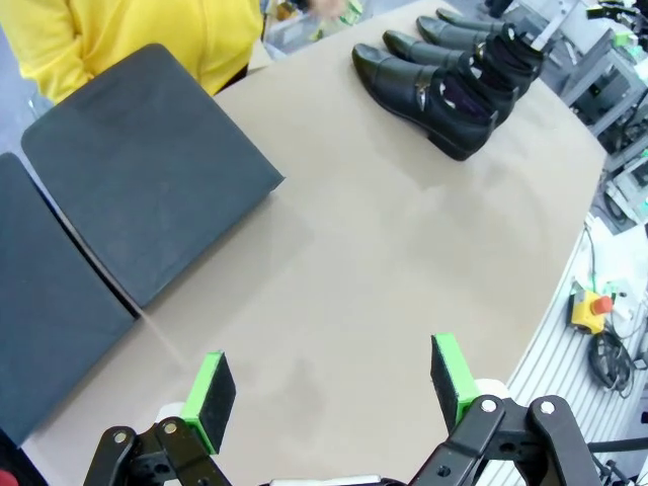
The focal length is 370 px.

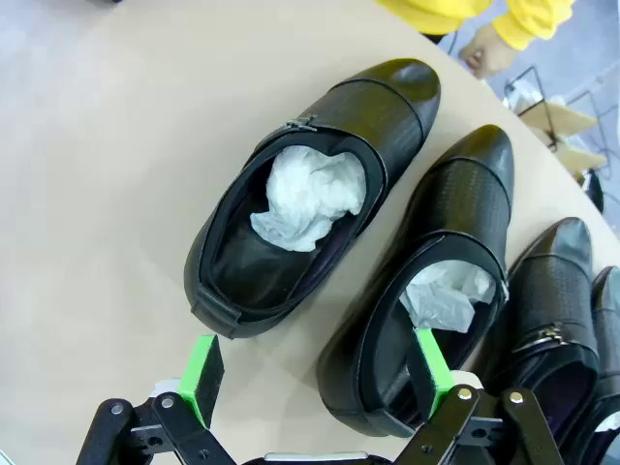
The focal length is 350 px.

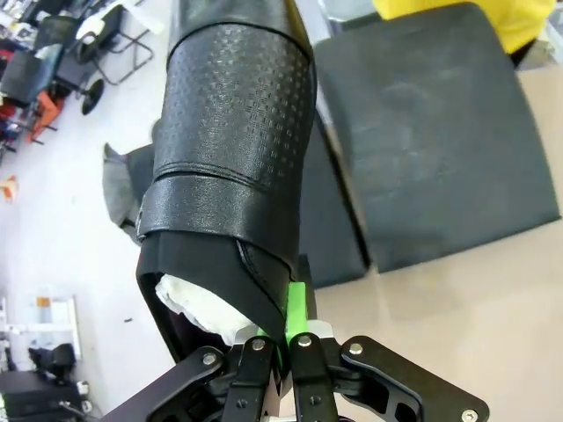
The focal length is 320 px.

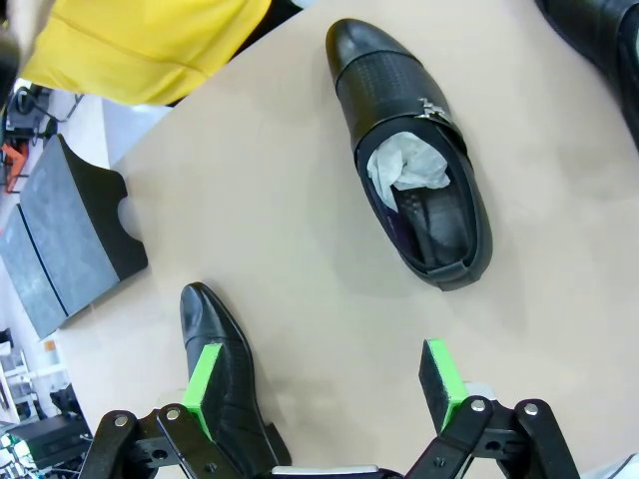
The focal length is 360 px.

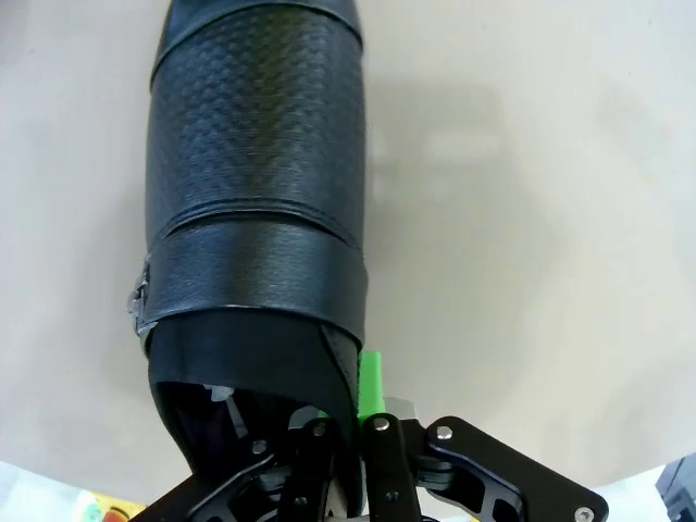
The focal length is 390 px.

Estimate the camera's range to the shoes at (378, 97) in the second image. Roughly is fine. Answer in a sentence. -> Its depth is about 0.24 meters.
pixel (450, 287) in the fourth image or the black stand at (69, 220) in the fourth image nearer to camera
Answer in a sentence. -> Pixel (450, 287) in the fourth image is in front.
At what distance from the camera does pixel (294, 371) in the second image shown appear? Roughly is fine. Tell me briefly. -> 0.25 meters.
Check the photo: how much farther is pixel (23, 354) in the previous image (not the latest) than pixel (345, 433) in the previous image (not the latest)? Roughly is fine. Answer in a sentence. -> Depth difference is 2.63 meters.
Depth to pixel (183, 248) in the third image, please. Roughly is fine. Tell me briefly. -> 0.10 meters, roughly.
